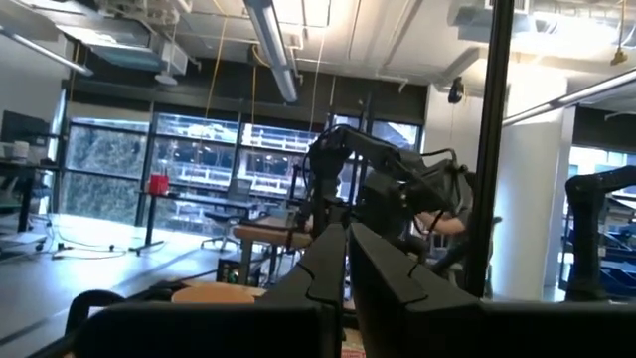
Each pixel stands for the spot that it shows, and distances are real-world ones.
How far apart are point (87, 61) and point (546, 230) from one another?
6755mm

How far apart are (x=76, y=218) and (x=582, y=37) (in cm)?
667.8

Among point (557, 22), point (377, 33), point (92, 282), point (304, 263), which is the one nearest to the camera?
point (304, 263)

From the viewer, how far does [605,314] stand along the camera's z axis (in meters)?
0.035

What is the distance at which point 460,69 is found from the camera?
3.818m

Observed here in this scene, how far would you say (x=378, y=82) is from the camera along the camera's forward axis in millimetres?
4615

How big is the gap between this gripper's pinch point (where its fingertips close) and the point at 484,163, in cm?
70.9

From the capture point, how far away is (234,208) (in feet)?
15.331

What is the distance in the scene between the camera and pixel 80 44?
4.818 m

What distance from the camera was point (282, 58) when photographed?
3.640 metres

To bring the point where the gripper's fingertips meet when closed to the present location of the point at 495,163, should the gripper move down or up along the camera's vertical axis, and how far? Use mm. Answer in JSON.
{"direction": "up", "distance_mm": 60}

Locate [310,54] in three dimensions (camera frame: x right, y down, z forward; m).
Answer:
(-0.127, -1.691, 4.252)

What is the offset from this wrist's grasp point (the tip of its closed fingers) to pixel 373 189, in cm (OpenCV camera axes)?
(7.0, -0.8, 38.0)

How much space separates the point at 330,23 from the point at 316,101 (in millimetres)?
1298

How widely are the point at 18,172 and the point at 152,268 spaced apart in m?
1.894

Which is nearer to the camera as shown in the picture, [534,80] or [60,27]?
[534,80]

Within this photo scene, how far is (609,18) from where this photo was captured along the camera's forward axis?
100.71 inches

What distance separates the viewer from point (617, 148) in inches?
152.77

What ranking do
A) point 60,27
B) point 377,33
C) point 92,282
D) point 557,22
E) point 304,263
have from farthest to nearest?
1. point 60,27
2. point 377,33
3. point 92,282
4. point 557,22
5. point 304,263

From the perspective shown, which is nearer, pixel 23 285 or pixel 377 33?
pixel 23 285

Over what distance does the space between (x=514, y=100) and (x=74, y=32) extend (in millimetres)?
5531

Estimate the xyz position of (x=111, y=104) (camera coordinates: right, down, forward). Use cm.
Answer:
(-319.3, -118.1, 488.6)

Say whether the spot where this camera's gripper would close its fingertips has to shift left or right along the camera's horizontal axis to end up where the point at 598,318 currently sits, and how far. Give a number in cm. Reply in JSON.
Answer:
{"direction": "right", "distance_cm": 2.1}

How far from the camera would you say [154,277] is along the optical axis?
3.266 m

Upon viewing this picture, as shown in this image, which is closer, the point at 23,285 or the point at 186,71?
the point at 23,285

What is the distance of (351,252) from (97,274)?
12.868 feet

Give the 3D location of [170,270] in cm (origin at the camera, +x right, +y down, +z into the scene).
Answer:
(-165.3, 98.2, 353.4)
